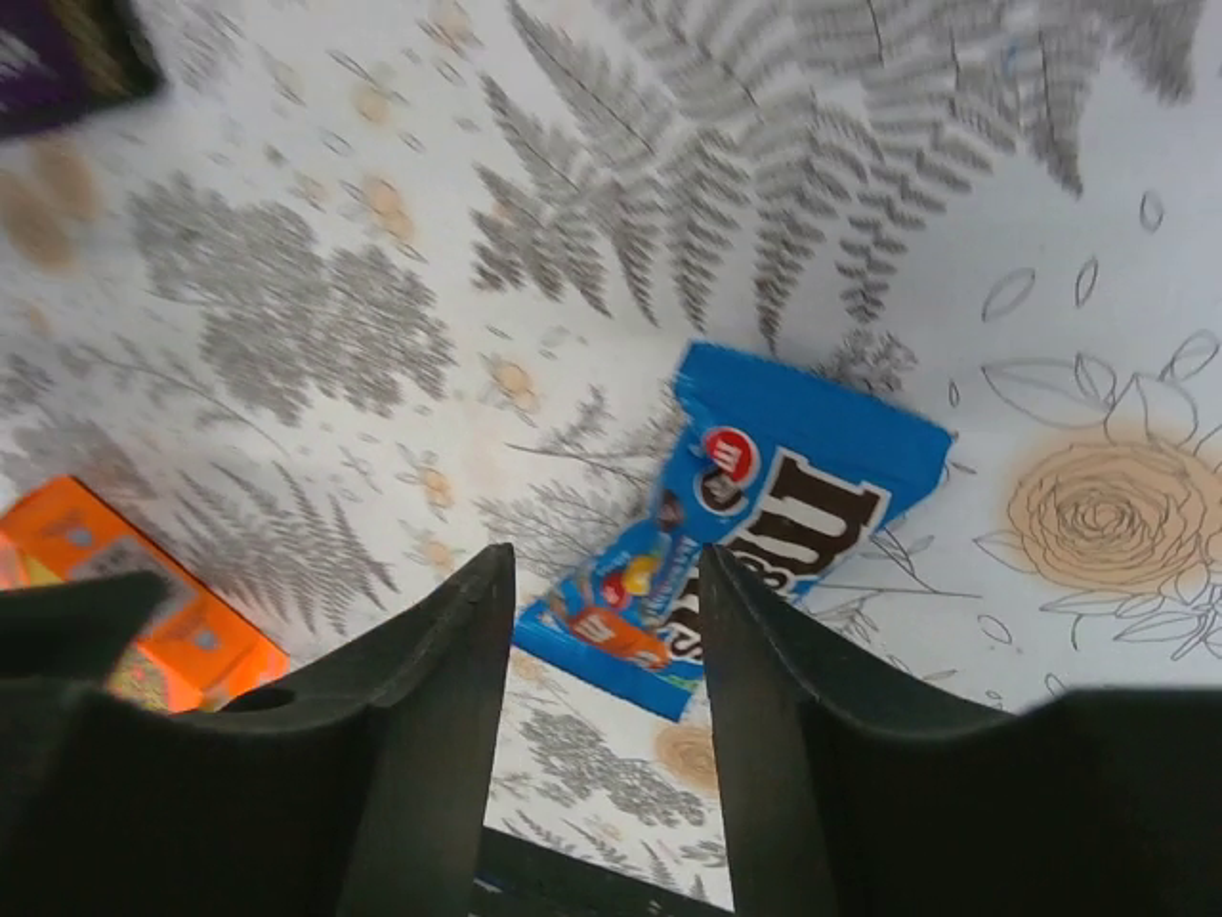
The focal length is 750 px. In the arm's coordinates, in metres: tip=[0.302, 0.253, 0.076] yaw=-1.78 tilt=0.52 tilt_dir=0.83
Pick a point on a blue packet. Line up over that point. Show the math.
Blue packet: at (787, 467)
Going straight down, the gripper lands at: (677, 465)
Error right in the picture ~ 0.025 m
Error up in the picture ~ 0.005 m
Picture right, in the arm's axes = (cos(yaw), sin(yaw)) = (cos(-1.78), sin(-1.78)) = (-0.208, -0.978)
Picture up, in the arm's axes = (-sin(yaw), cos(yaw)) = (0.978, -0.208)
Move = error right * picture right + error up * picture up = 0.025 * (-0.208, -0.978) + 0.005 * (0.978, -0.208) = (0.000, -0.025) m
Goal = tip + move = (0.302, 0.253) + (0.000, -0.025) = (0.302, 0.228) m
Distance to move = sqrt(0.000**2 + (-0.025)**2) = 0.025 m
Lined up before the move (within 0.02 m)? 0.025 >= 0.02, so no
